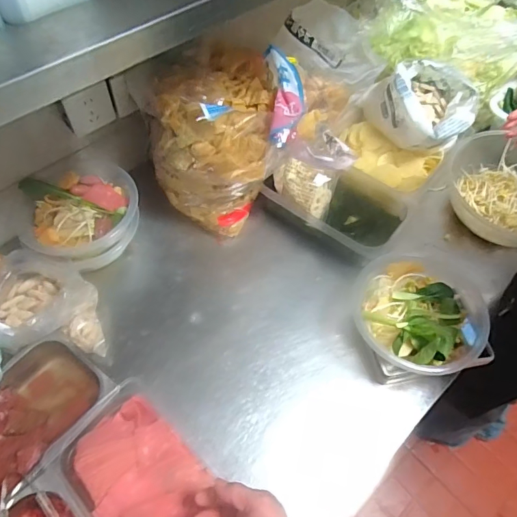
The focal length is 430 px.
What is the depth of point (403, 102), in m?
0.88
